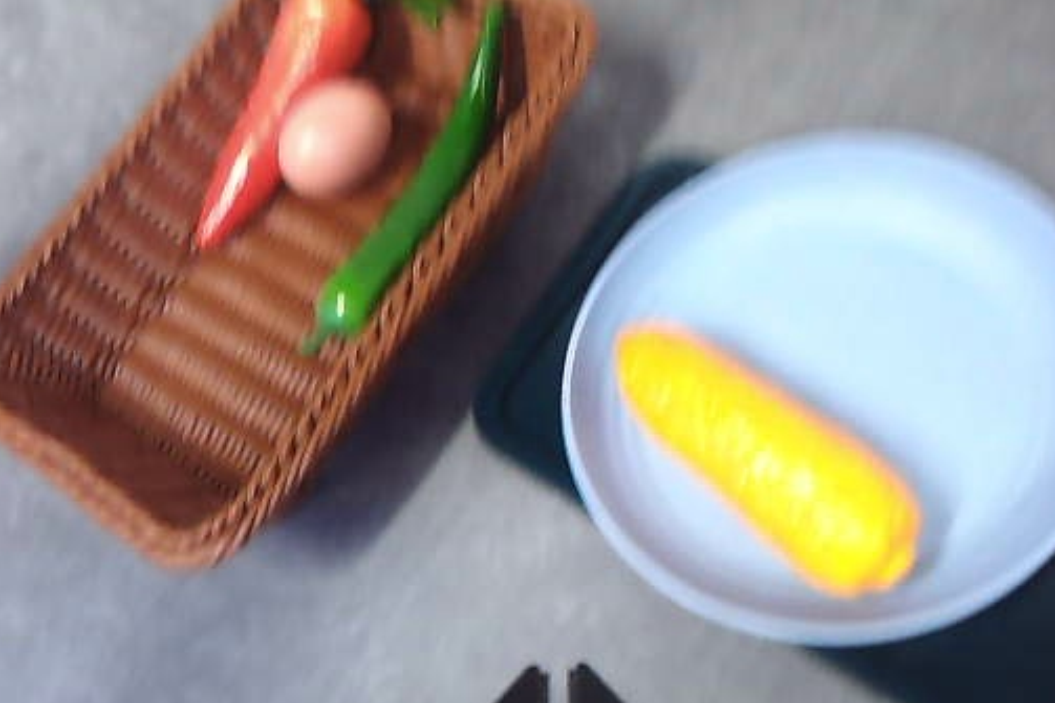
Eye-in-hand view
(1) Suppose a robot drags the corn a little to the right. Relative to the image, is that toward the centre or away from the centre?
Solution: Away from the centre.
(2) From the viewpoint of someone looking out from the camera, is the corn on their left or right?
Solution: Right.
